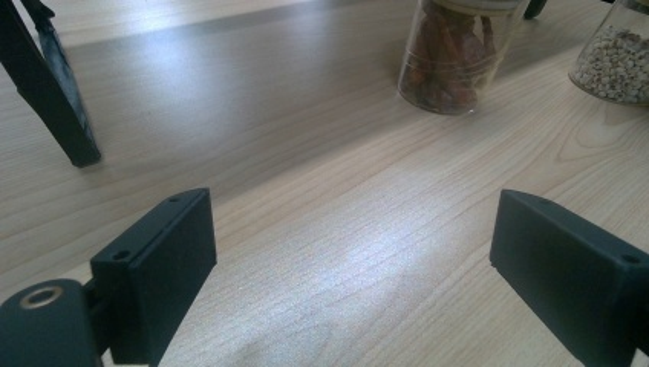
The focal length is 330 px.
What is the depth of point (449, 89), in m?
0.225
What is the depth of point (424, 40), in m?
0.216
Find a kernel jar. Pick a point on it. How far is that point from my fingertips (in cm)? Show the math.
Where the fingertips would meet: at (352, 205), depth ≈ 11.4 cm
Kernel jar: at (463, 28), depth ≈ 19.7 cm
Ahead = object depth - fingertip depth = 19.7 - 11.4 = 8.3 cm
Right of the fingertips ≈ 7.3 cm
Down from the fingertips ≈ -10.0 cm
Total distance = √(ahead² + right² + down²) = √(8.3² + 7.3² + (-10.0)²) = 14.9 cm
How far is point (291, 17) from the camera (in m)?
0.338
